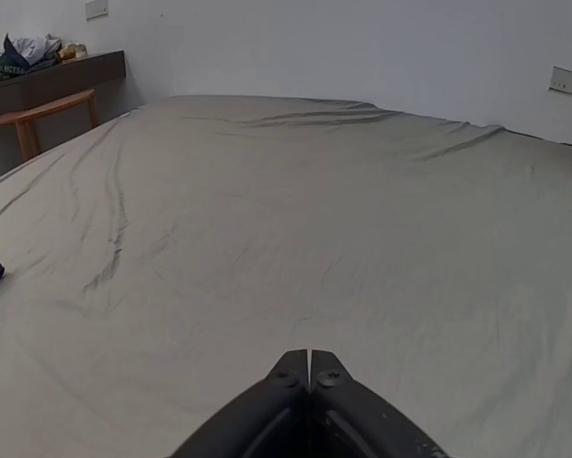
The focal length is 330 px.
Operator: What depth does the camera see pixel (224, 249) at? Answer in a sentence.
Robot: Pixel (224, 249) has a depth from the camera of 480 mm.
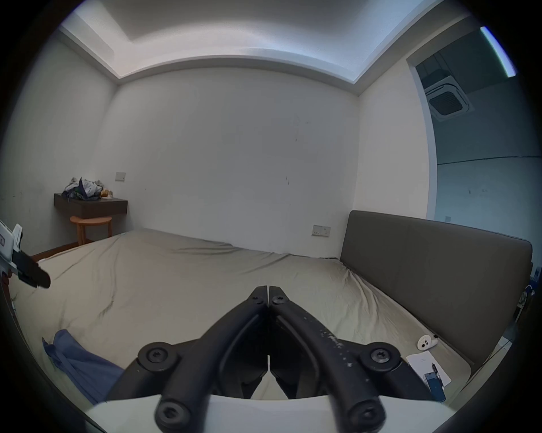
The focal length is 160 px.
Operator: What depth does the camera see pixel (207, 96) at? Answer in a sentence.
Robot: Pixel (207, 96) has a depth from the camera of 1246 mm.
